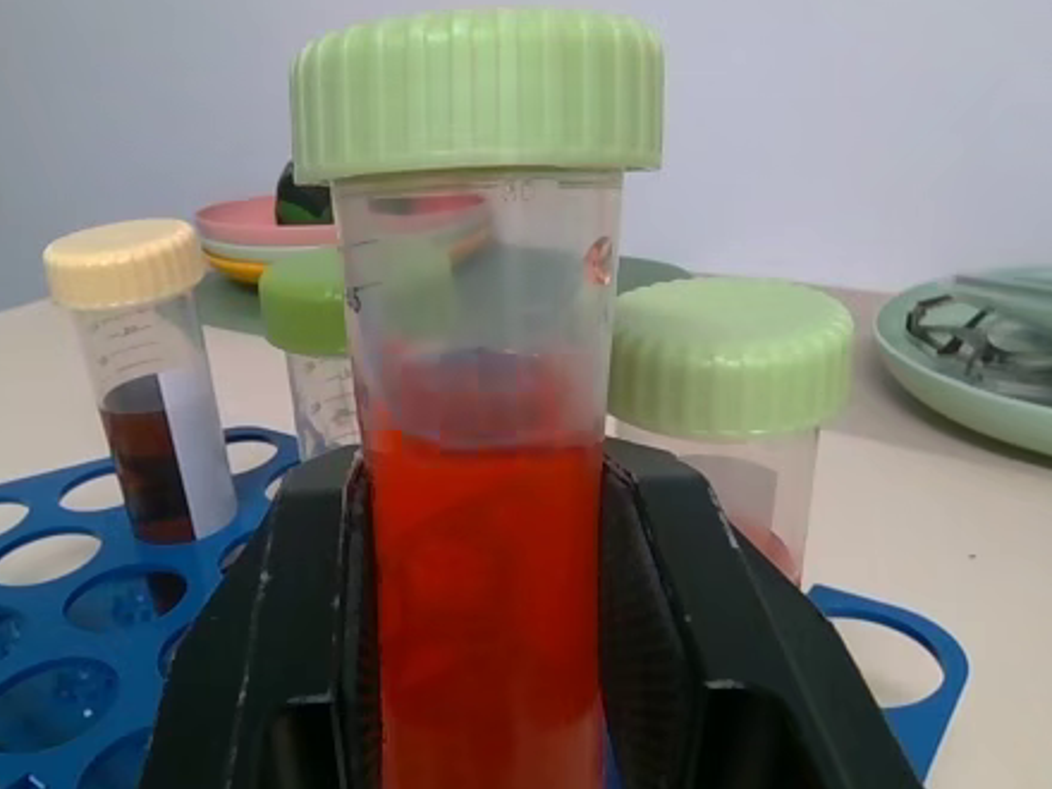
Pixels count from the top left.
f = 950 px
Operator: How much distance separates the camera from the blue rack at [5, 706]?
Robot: 190 millimeters
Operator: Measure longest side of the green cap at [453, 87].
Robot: 31 millimeters
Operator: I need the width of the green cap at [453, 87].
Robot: 11 millimeters
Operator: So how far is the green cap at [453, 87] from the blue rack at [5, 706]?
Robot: 164 millimeters
